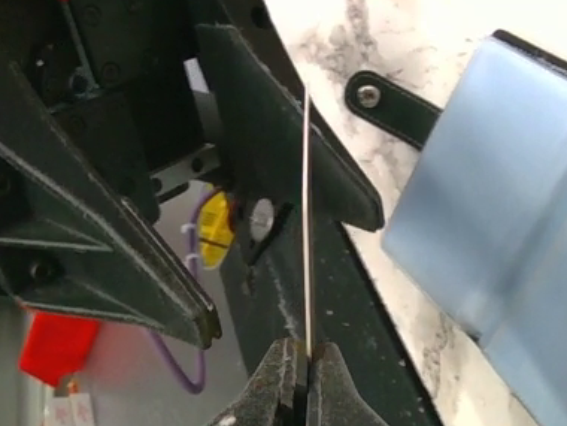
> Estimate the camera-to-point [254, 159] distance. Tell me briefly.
That's 9.2 in.
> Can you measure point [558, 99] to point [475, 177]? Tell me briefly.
Around 1.6 in, point to point.
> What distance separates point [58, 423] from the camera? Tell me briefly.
I'd say 29.5 in.
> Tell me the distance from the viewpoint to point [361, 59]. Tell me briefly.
Maybe 14.5 in.
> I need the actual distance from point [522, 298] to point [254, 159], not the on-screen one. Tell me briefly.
Approximately 4.2 in.
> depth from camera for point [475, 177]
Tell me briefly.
9.6 in from the camera.
